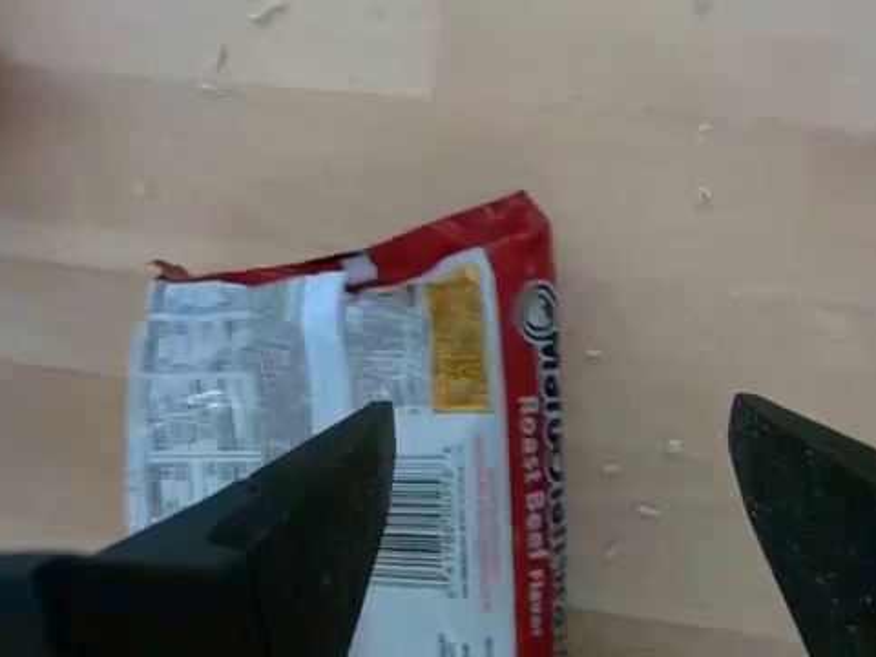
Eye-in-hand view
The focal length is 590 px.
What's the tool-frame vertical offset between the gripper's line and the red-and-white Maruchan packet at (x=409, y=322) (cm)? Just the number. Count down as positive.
-1.0
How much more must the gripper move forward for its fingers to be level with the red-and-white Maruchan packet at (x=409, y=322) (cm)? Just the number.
3.1
